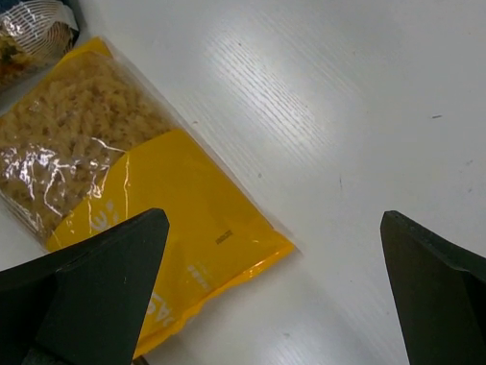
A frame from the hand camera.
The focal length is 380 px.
Is the gripper going to be short of the large yellow bag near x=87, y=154 even after moving 30 cm in the direction it points?
nope
From the wrist camera view, is the large yellow bag on the gripper's left side?
yep
